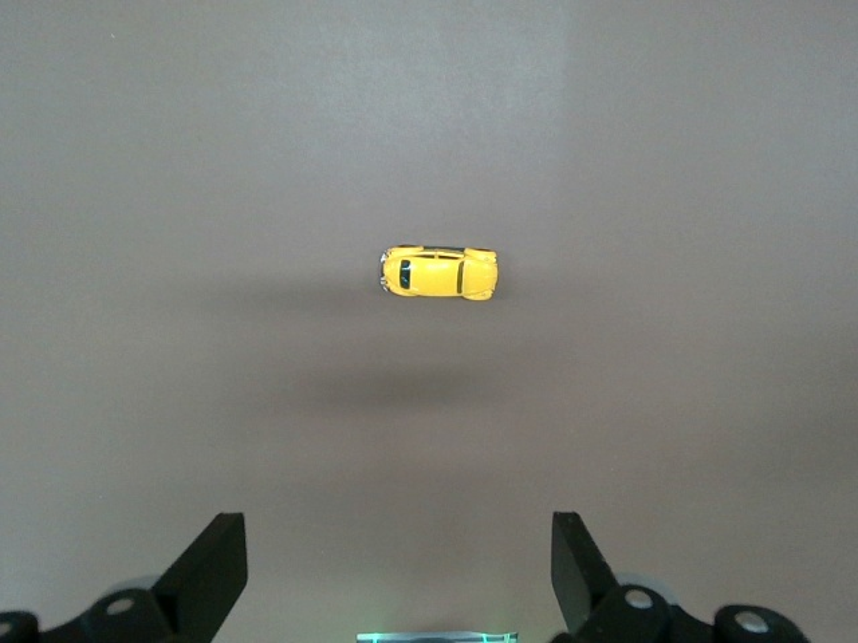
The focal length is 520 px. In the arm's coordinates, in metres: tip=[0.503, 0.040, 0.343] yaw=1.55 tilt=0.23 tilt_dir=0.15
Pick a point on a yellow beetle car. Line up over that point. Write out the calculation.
Yellow beetle car: at (416, 271)
Going straight down, the gripper lands at: (406, 285)
Gap right in the image ≈ 0.010 m
Gap up in the image ≈ 0.013 m
Image right, in the arm's axes = (cos(yaw), sin(yaw)) = (cos(1.55), sin(1.55)) = (0.021, 1.000)
Image up, in the arm's axes = (-sin(yaw), cos(yaw)) = (-1.000, 0.021)
Move = gap right × image right + gap up × image up = 0.010 × (0.021, 1.000) + 0.013 × (-1.000, 0.021) = (-0.013, 0.010) m
Target = tip + move = (0.503, 0.040) + (-0.013, 0.010) = (0.490, 0.050) m
Distance to move = √((-0.013)² + 0.010²) = 0.016 m
Lined up already (within 0.02 m)? 0.016 < 0.02, so yes
